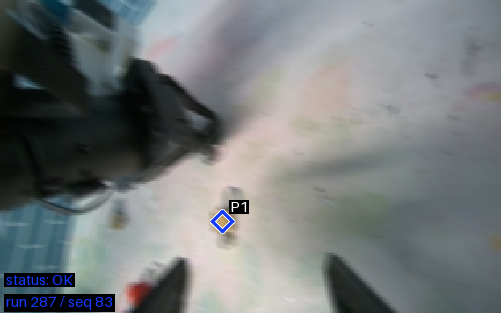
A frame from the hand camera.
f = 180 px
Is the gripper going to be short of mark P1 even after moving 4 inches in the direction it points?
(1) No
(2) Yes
1
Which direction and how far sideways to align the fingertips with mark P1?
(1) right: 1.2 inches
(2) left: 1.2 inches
2
